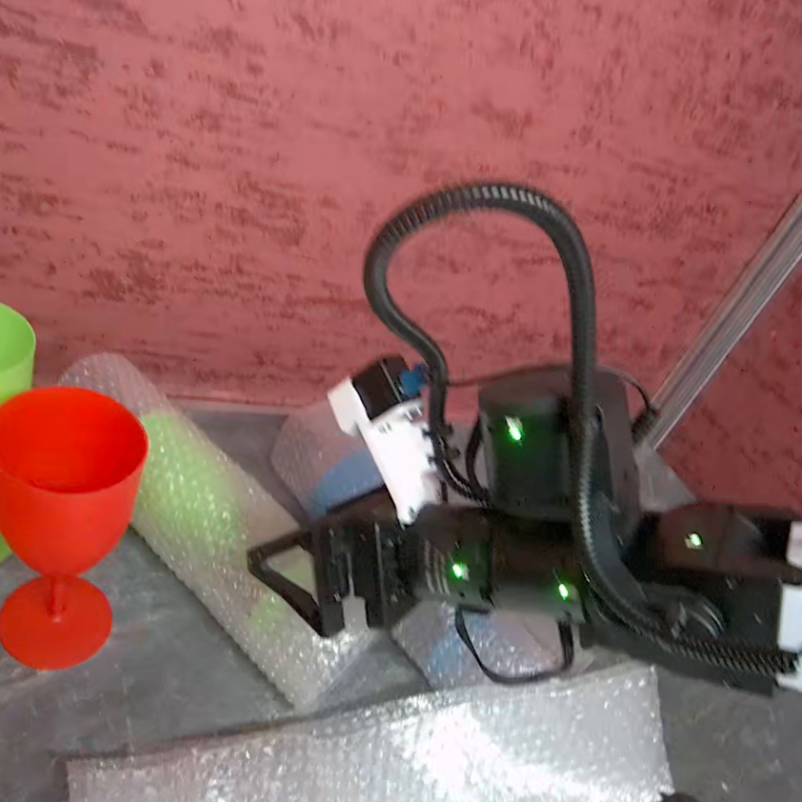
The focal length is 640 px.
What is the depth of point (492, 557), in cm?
35.2
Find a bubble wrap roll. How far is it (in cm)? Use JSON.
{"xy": [204, 512], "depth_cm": 46.8}
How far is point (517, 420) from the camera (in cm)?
31.2
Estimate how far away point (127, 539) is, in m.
0.528
